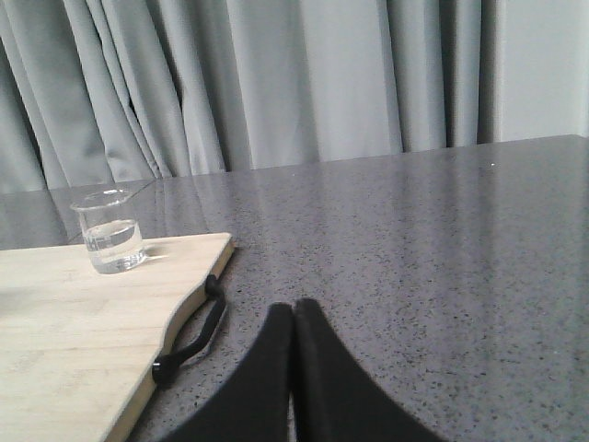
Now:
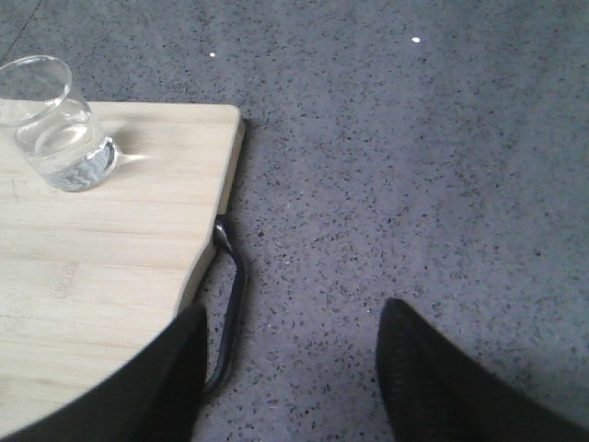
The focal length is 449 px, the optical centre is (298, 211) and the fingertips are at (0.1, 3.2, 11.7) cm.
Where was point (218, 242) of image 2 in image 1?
[209, 291]
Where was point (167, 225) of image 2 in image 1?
[173, 279]
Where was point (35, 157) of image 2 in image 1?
[94, 251]
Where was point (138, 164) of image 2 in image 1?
[158, 259]
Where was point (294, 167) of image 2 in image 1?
[266, 262]
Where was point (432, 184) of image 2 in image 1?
[359, 260]
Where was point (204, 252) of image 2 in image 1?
[198, 290]
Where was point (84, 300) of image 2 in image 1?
[109, 314]
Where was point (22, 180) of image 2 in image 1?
[76, 272]
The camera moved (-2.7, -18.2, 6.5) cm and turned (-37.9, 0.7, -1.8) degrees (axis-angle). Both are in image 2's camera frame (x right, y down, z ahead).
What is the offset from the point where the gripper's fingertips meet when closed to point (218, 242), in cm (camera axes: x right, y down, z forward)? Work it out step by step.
Match in image 1: (209, 291)
Lens distortion: small
Without the rotation = (209, 291) rotated by (37.9, -0.7, 1.8) degrees = (195, -29)
Shift in y = -29 − 242 = -271 px
Pixels from centre = -29 − 211 = -240 px
Depth = (focal length × move down − pixels from centre × move ahead) / shift = (449 × (-18.2) − (-240) × 6.5) / (-271) = (-8171.8 − (-1560)) / (-271) = -6611.8 / (-271) = 24.4 cm
Right of the camera = (x − centre x) × depth / focal length = (218 − 298) × 24.4 / 449 = -4.3 cm
Down from the camera = (y − centre y) × depth / focal length = (242 − 211) × 24.4 / 449 = 1.7 cm
From the fingertips = (right, down, depth) − fingertips = (-4.3, 1.7, 24.4) − (0.1, 3.2, 11.7) = (-4.4, -1.5, 12.7) cm
Between the fingers? no
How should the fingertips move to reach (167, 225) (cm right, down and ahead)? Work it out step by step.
Match in image 1: (173, 279)
Lens distortion: small
Without the rotation = (173, 279) rotated by (37.9, -0.7, 1.8) degrees = (152, -46)
Shift in y = -46 − 225 = -271 px
Pixels from centre = -46 − 211 = -257 px
Depth = (focal length × move down − pixels from centre × move ahead) / shift = (449 × (-18.2) − (-257) × 6.5) / (-271) = (-8171.8 − (-1670.5)) / (-271) = -6501.3 / (-271) = 24.0 cm
Right of the camera = (x − centre x) × depth / focal length = (167 − 298) × 24.0 / 449 = -7.0 cm
Down from the camera = (y − centre y) × depth / focal length = (225 − 211) × 24.0 / 449 = 0.7 cm
From the fingertips = (right, down, depth) − fingertips = (-7.0, 0.7, 24.0) − (0.1, 3.2, 11.7) = (-7.1, -2.5, 12.3) cm
Between the fingers? no
